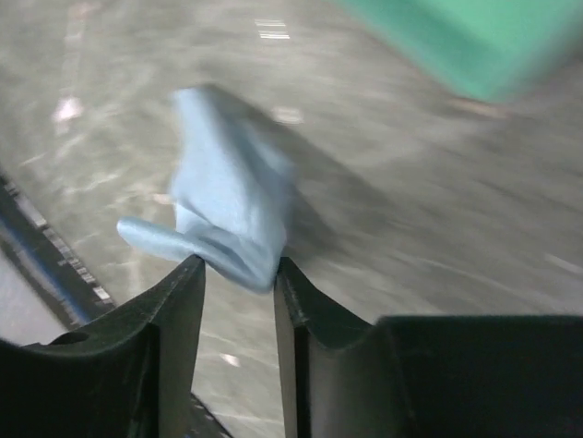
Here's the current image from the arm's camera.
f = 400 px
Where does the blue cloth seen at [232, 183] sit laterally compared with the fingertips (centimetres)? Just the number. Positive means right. -0.3
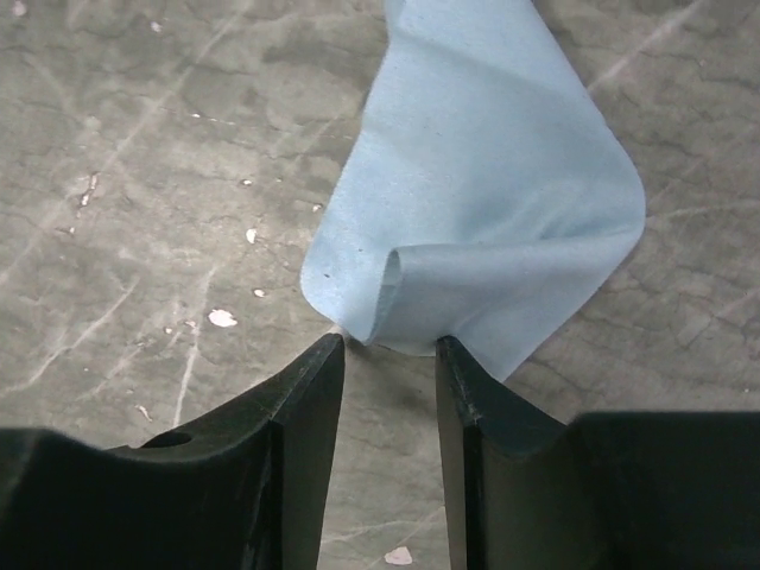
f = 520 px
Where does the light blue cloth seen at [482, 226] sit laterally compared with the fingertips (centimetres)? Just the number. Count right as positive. 2.5
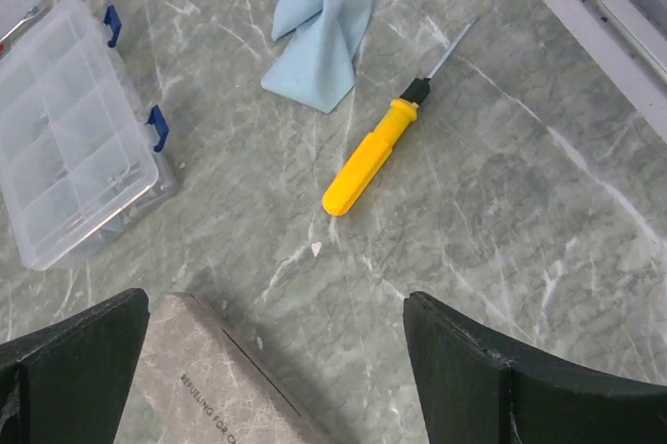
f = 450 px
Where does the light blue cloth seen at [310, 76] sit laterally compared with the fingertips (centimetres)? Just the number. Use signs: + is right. 1.7
